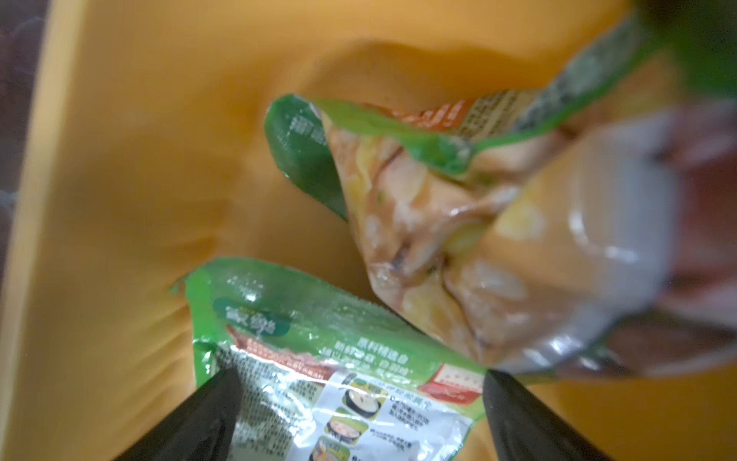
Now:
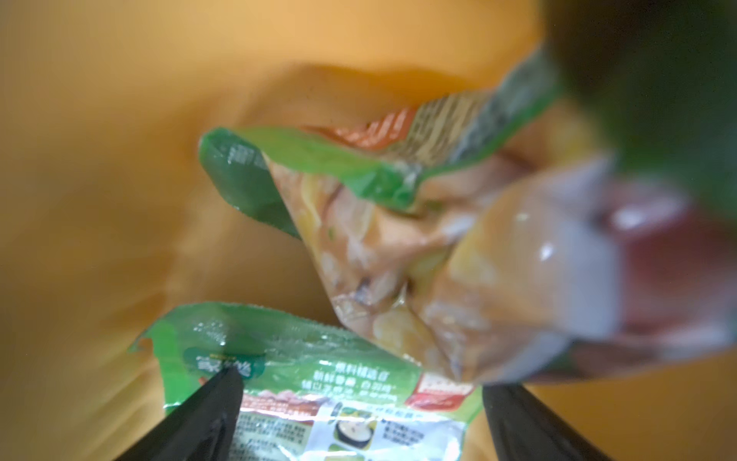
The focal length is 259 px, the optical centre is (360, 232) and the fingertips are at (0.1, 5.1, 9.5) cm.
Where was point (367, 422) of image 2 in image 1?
[376, 397]
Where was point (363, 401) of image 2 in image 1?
[376, 377]
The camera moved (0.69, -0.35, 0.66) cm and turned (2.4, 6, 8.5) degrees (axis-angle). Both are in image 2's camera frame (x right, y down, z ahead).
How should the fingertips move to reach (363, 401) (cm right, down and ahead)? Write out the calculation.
Same point in image 1: (376, 377)
Lens distortion: small, but non-square pixels can throw off triangulation
Estimated depth: about 10.3 cm
Right of the camera: about 0.1 cm
Down from the camera: about 6.3 cm
Offset = (right, down, depth) - fingertips = (0.1, 6.3, 10.3) - (0.1, 5.1, 9.5) = (0.0, 1.2, 0.8) cm
If I closed now, would that point be between the fingertips? maybe
